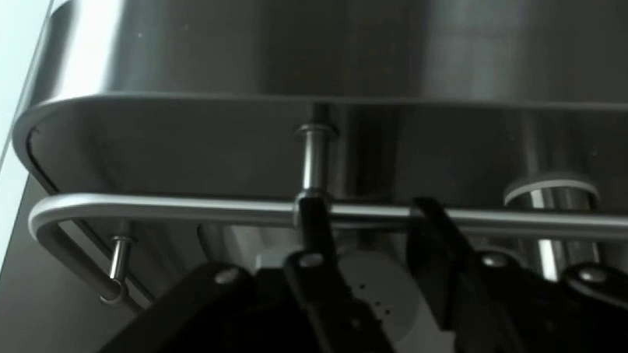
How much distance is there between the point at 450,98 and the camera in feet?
0.59

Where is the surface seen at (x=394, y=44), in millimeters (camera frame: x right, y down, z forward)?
(25, -43, 187)

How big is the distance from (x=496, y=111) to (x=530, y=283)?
0.244 ft

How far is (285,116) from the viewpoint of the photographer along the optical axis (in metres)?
0.19

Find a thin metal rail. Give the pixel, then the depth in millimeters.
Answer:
(599, 225), 183 millimeters

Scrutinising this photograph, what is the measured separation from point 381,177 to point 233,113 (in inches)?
2.60

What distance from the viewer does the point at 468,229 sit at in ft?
0.59

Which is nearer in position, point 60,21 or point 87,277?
point 60,21

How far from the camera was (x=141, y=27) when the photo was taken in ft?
0.63

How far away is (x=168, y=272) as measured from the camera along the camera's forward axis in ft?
1.20

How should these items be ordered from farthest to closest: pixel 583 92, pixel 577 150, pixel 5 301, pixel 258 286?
pixel 5 301 → pixel 577 150 → pixel 583 92 → pixel 258 286

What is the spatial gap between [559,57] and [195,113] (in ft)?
0.38

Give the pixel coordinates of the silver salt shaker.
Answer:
(381, 286)

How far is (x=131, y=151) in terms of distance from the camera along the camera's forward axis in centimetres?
21.1

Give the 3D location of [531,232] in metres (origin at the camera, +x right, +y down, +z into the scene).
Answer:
(0.066, 0.017, 0.182)

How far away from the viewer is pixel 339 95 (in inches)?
7.12

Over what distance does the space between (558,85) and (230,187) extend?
124 mm

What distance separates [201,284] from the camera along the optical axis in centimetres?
11.4

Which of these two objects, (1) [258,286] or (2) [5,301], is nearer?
(1) [258,286]
